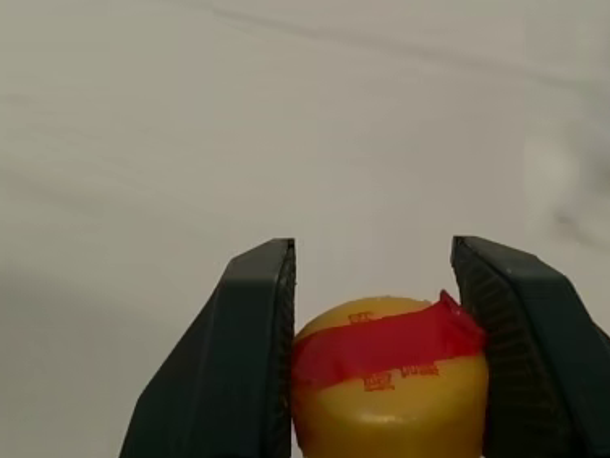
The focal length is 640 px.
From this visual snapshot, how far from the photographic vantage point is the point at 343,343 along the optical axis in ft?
0.266

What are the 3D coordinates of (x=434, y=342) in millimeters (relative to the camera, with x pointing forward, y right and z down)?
(79, 16, 13)

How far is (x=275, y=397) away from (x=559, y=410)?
2.8cm

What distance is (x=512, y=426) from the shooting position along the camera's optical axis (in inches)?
2.92

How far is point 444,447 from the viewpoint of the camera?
0.075 meters

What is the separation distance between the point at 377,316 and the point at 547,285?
21 millimetres

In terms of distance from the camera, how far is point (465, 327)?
8.0 centimetres

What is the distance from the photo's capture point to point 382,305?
85 millimetres

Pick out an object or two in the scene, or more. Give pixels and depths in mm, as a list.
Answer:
- small round yellow cap (384, 400): 75 mm

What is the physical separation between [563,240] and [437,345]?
14.0cm

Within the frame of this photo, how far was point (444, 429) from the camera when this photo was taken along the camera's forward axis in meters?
0.074

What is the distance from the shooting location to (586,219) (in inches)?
8.16

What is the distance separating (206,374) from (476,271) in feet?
0.133

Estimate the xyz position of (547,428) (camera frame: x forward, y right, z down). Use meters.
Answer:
(0.066, 0.024, 0.020)

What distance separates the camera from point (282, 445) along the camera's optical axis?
0.066 meters
